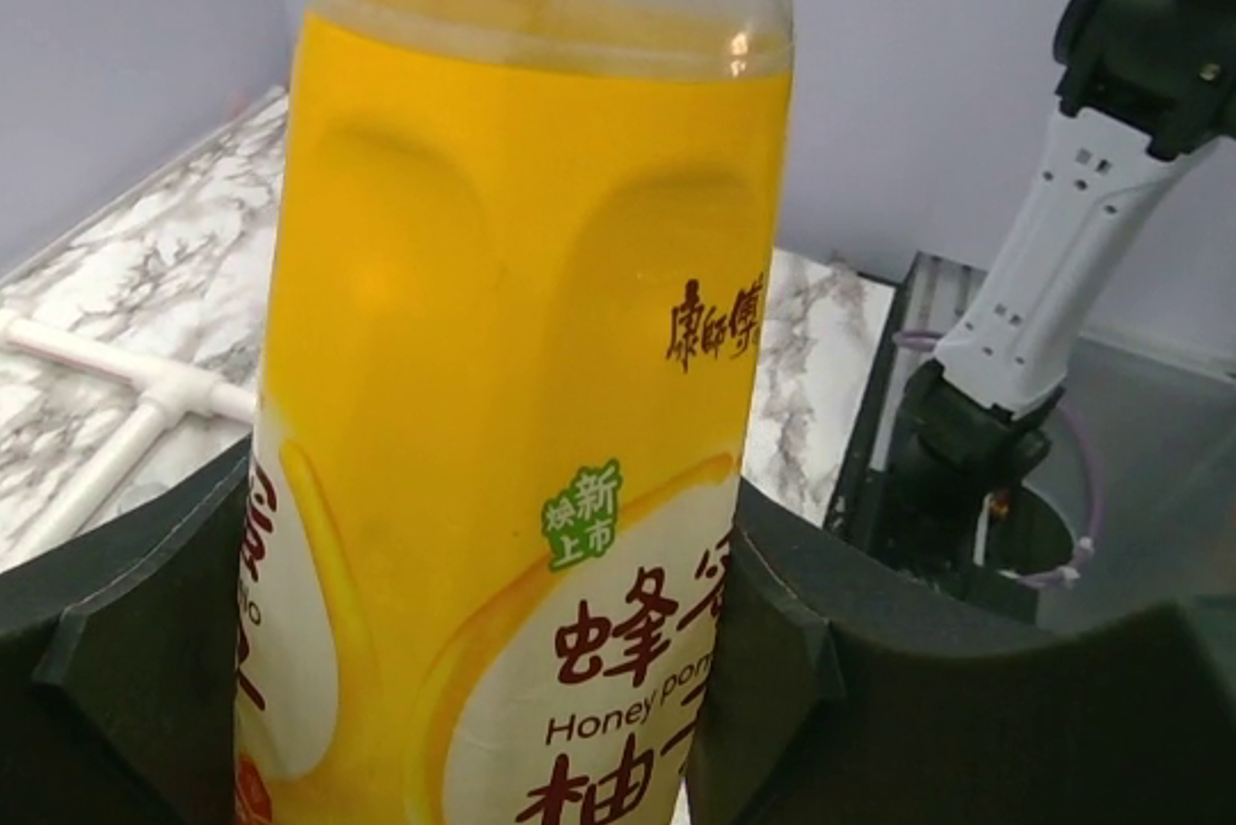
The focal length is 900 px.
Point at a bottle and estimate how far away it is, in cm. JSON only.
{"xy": [542, 85], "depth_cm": 7.4}
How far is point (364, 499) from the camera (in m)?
0.085
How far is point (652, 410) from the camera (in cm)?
8.4
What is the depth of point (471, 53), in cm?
7.4
